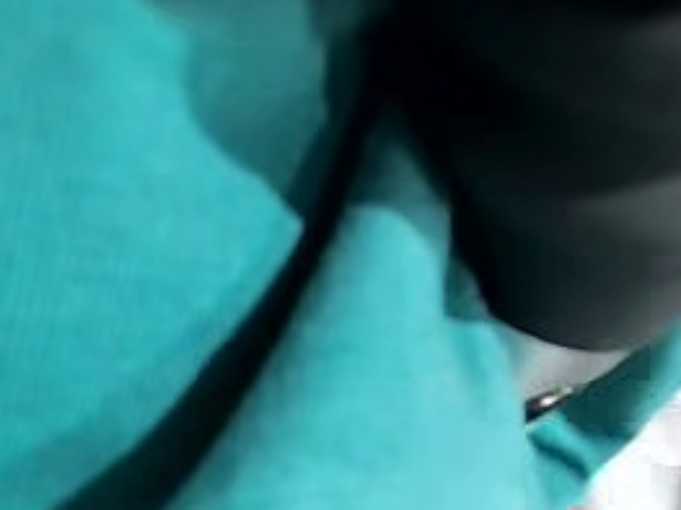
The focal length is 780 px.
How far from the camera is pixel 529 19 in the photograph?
78 millimetres

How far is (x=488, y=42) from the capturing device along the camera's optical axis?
0.08m

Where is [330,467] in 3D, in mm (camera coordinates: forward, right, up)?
(69, -1, -19)

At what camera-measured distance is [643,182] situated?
8.2 centimetres

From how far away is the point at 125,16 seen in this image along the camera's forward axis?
0.234ft

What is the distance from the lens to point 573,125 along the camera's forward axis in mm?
80

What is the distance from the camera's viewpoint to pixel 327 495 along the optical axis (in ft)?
0.23

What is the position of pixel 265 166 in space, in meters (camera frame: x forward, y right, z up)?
(0.077, -0.007, 0.008)

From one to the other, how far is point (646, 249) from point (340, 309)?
3.4 centimetres

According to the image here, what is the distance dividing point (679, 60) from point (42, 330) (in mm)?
60

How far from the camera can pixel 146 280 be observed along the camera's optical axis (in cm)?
7.1

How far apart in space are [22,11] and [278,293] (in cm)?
3.3

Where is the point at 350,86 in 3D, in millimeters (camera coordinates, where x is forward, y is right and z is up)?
(83, 1, 16)

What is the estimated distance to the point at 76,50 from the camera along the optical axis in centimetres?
6.9

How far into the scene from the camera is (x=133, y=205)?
0.231 feet

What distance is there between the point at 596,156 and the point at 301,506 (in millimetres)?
44

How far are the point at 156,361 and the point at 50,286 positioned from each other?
0.01 meters
